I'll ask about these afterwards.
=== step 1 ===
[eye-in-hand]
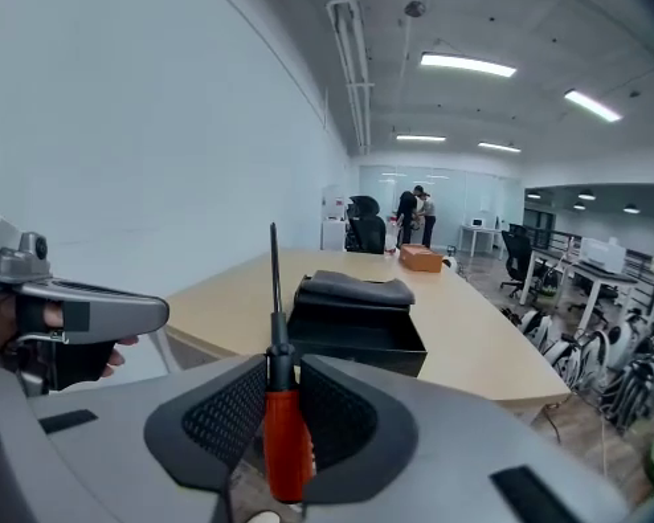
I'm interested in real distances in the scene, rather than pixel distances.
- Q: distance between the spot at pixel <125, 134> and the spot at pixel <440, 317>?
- 99.3 cm.
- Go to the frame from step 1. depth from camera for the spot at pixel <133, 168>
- 36.4 cm.
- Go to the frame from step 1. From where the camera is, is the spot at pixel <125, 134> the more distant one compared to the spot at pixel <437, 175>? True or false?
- False.
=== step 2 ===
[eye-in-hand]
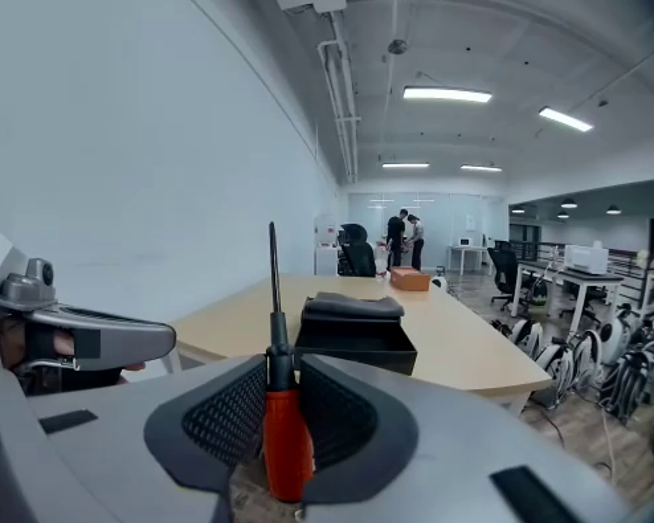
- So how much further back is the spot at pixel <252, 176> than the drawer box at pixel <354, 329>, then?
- 56.7 cm.
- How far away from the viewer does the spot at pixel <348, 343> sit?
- 48.6 cm.
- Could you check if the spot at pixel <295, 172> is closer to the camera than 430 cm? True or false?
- True.
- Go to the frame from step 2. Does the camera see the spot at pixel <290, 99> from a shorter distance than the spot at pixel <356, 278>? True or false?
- False.
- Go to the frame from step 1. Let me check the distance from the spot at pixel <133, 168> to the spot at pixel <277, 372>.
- 65.4 cm.
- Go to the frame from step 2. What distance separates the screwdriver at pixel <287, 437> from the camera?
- 9.2 cm.
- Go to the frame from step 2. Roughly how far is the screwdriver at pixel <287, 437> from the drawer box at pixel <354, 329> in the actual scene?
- 41.7 cm.
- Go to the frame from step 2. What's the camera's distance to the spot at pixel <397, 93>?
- 279.2 cm.
